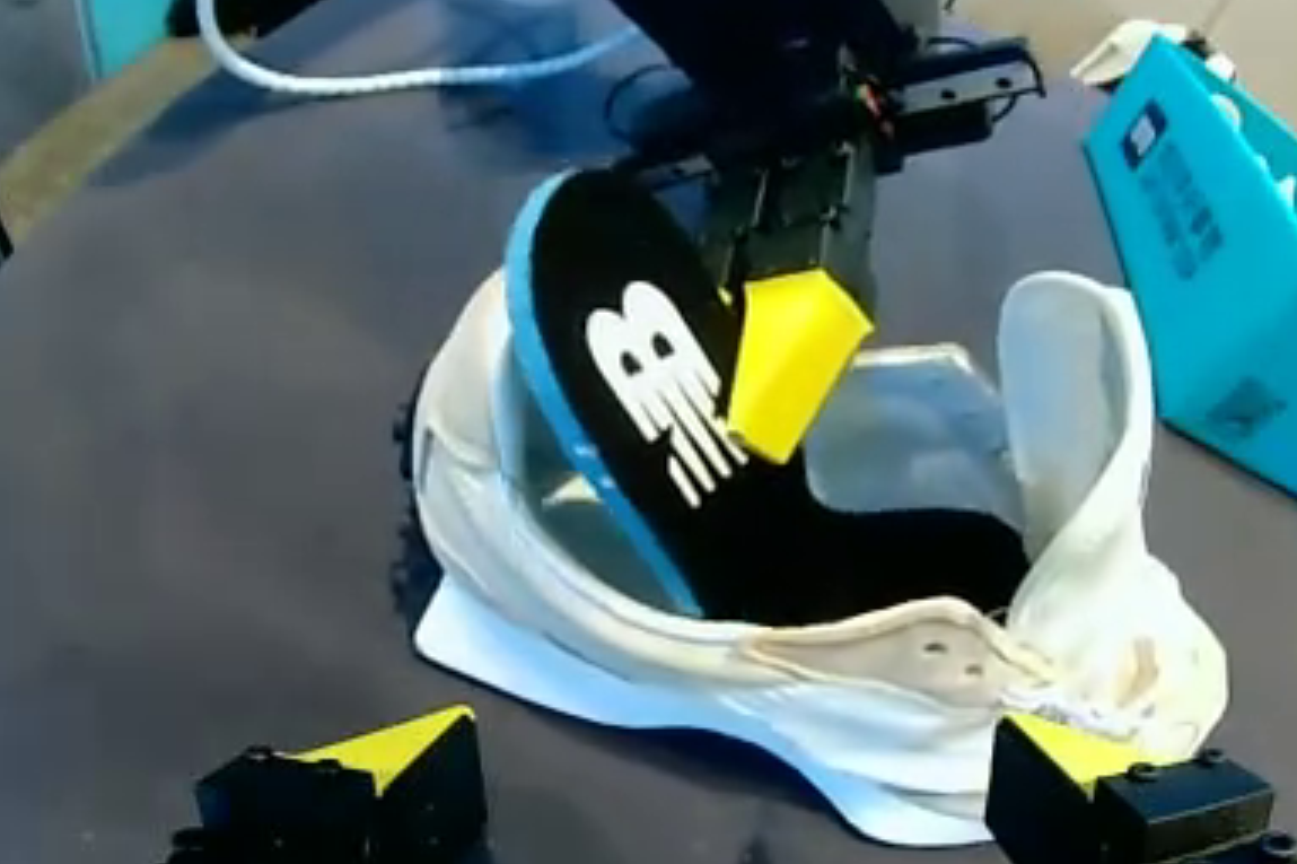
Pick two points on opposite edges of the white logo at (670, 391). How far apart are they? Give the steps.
Real size ≈ 3.9 cm
Edges: (621, 312), (723, 476)
Apparent size = sqrt((723 - 621)^2 + (476 - 312)^2) = 193 px
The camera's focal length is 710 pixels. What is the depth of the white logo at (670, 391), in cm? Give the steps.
Depth = focal length * real size / apparent size = 710 * 3.9 / 193 = 14.3 cm
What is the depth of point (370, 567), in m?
0.210
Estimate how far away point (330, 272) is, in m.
0.266
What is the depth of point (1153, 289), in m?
0.412
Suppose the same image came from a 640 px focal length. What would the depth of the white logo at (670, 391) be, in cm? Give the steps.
Depth = focal length * real size / apparent size = 640 * 3.9 / 193 = 12.9 cm
